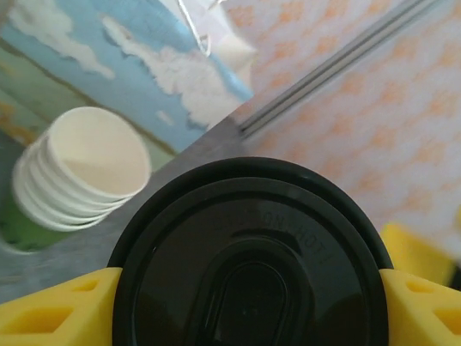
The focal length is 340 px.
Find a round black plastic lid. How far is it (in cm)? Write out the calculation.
Pixel: (251, 265)
Opposite edges: (110, 263), (390, 263)
Size in the image = 390 − 110 = 280 px
Actual size ≈ 7.4 cm
Depth = focal length × actual size / size in the image = 340 × 7.4 / 280 = 9.0 cm
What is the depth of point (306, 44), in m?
0.694
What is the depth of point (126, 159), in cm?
30.0
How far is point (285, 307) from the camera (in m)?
0.082
